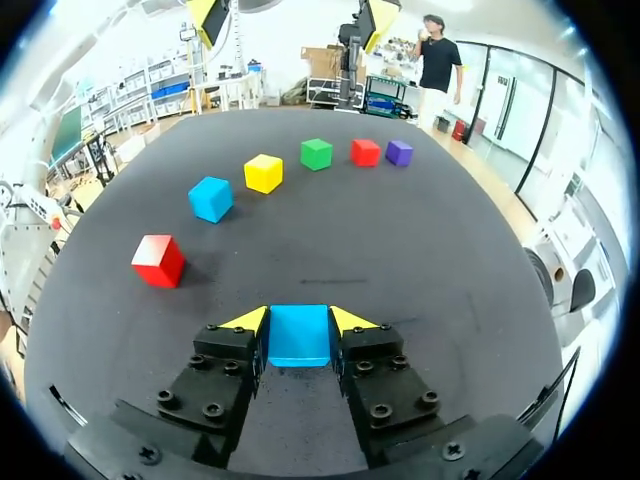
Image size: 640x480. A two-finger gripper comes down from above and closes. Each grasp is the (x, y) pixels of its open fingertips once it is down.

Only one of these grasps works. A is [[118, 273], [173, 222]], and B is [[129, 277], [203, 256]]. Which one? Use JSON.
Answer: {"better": "B", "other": "misses"}

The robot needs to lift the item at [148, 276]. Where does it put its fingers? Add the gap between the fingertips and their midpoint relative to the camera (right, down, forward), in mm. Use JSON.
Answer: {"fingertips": [[133, 299], [194, 238]], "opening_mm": 77, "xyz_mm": [-116, 29, 143]}

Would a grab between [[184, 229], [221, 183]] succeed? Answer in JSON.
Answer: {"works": true}

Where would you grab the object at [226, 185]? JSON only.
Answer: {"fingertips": [[184, 208], [239, 209]]}

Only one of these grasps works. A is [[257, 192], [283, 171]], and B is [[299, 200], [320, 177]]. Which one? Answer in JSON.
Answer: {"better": "A", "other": "misses"}

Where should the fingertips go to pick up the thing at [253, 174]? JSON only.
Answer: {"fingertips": [[241, 170], [292, 188]]}

